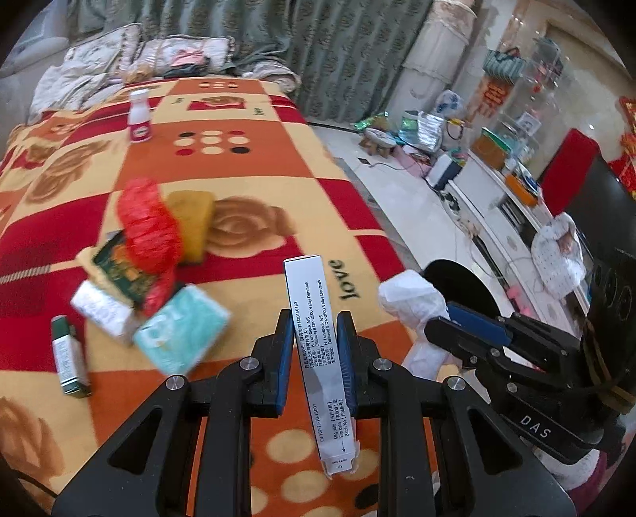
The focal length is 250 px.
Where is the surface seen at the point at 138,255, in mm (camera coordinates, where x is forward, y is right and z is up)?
(166, -147, 4)

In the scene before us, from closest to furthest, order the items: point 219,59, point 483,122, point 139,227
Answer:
point 139,227
point 219,59
point 483,122

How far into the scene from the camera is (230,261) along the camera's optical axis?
249 mm

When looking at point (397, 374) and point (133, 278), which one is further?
point (133, 278)

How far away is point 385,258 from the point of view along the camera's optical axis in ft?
1.048

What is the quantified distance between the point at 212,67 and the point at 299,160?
1.177m

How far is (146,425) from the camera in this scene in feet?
0.147

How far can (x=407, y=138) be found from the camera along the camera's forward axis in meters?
1.782

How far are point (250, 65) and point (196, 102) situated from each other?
104.2 centimetres

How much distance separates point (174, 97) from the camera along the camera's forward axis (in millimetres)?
513

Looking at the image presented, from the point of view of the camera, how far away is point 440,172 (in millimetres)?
1630

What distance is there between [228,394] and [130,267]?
19.0 cm

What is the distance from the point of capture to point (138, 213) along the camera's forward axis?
0.529 feet

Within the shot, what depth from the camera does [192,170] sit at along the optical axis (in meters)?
0.323

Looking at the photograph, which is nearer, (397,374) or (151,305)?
(397,374)

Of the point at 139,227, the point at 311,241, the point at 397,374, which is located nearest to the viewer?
the point at 397,374

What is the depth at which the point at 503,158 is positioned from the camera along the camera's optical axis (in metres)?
1.161

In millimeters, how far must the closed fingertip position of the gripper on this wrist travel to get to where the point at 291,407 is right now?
101

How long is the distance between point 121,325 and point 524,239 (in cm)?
177.7

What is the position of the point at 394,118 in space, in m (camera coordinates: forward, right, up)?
(1.880, 0.726, 1.289)

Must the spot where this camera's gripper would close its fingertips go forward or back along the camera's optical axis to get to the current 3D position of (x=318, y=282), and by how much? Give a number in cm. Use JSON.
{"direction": "back", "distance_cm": 2.4}

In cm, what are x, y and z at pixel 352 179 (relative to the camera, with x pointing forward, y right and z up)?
(138.4, 22.2, 47.5)

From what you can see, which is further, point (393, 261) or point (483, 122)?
point (483, 122)

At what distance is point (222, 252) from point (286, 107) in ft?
1.842

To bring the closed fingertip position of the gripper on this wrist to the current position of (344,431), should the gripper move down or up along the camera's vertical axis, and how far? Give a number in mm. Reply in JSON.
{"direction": "down", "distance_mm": 43}

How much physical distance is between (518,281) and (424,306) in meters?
1.581

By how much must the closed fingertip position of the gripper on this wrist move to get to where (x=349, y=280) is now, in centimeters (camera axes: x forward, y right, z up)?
(14.9, 4.1, 1.1)
